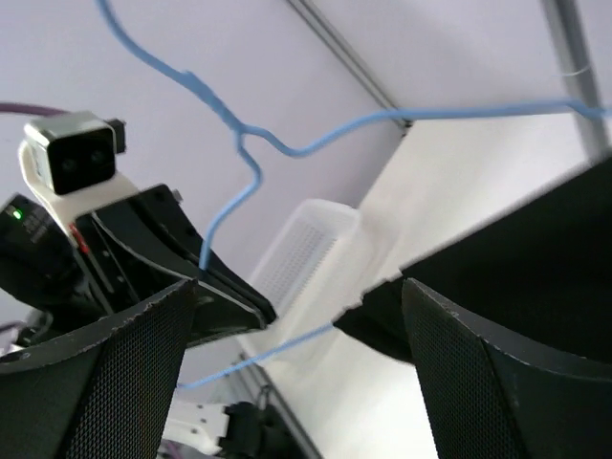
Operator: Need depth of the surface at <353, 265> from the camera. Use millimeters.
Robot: Roughly 732 millimeters.
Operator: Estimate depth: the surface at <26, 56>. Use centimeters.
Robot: That's 63.0 centimeters.
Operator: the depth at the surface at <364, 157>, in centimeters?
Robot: The depth is 97.6 centimeters.
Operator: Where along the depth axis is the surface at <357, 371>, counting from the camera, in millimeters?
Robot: It's about 649 millimeters away.
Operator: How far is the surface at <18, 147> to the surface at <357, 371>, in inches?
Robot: I'd say 28.0 inches.
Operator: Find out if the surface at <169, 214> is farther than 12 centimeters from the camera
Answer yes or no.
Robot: Yes
